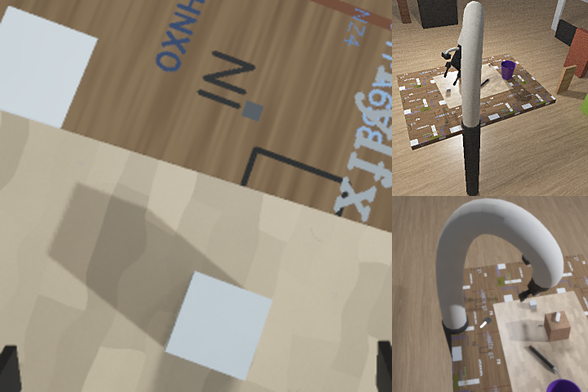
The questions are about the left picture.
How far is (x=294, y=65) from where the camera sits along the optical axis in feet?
0.758

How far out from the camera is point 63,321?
214 mm

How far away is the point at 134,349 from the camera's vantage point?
0.702 ft

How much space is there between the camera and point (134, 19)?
230 millimetres

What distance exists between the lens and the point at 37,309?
0.214m

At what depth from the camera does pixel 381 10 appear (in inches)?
9.30

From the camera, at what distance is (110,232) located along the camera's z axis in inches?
8.62

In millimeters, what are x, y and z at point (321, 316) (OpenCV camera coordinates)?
(38, 36, 219)

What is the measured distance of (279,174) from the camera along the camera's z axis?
225mm

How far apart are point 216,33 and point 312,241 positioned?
73 millimetres

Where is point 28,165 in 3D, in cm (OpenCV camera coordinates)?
(-5.0, -0.9, 22.1)

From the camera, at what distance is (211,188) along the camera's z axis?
0.223 meters

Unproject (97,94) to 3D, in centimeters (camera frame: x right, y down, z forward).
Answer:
(-3.0, -3.1, 22.6)
